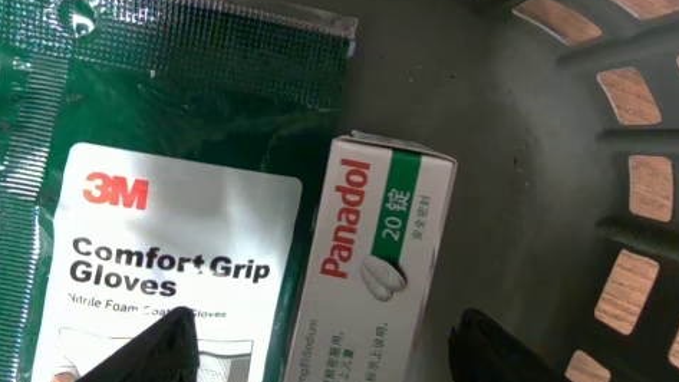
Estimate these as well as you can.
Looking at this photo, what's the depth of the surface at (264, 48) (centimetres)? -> approximately 12.1 centimetres
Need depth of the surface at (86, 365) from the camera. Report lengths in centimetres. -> approximately 12.2 centimetres
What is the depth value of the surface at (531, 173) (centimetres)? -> approximately 14.1 centimetres
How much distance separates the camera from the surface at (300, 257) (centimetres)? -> approximately 12.8 centimetres
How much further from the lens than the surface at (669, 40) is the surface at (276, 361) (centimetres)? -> approximately 3.1 centimetres
